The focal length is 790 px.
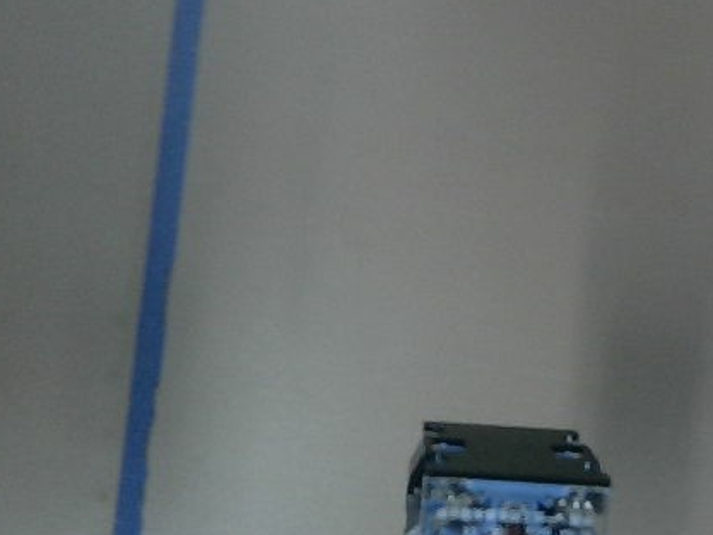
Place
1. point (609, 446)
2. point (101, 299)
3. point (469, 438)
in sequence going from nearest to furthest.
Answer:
point (469, 438), point (609, 446), point (101, 299)

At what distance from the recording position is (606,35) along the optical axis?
253 mm

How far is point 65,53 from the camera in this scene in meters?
0.273

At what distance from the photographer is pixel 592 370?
24.7cm

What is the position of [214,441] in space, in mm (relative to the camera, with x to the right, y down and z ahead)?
(-46, 57, 260)

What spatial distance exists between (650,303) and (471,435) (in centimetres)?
12.0

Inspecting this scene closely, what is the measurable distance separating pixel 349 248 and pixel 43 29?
0.123 meters

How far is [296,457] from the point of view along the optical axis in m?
0.257

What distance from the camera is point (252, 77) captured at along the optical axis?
0.265 m

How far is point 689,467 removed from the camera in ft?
0.794

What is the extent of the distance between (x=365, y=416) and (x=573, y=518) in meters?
0.129

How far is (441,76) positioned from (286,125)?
5.2cm

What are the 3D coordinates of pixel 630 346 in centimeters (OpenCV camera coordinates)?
(8.7, 2.5, 24.6)

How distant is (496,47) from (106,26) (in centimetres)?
12.6

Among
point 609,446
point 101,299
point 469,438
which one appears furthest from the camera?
point 101,299

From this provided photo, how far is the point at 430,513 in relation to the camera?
0.133m

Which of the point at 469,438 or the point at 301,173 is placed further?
the point at 301,173

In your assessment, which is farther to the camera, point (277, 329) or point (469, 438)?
point (277, 329)

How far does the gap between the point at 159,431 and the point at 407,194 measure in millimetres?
112

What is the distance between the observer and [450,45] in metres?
0.258

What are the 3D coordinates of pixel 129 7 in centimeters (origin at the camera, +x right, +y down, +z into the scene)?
(-7.3, -8.4, 27.1)

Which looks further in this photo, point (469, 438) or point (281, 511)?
point (281, 511)

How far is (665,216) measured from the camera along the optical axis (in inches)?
9.73
